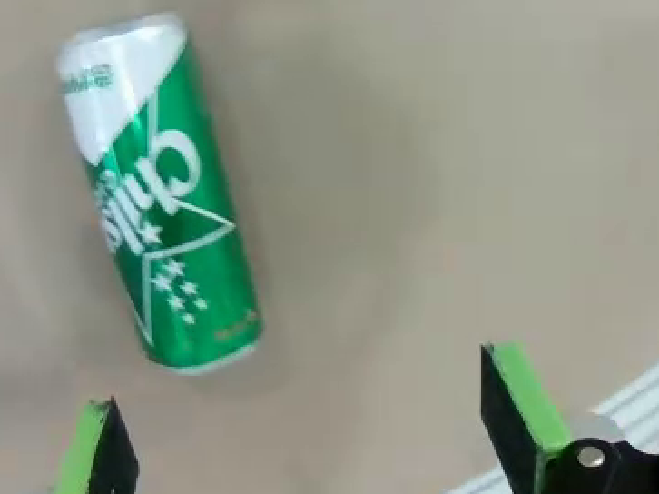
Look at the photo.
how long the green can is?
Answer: A ruler laid along the green can would read about 133 millimeters.
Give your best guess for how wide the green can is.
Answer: The green can measures 50 millimeters across.
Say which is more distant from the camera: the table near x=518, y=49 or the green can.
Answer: From the camera's viewpoint, the farther of the table and the green can is the table.
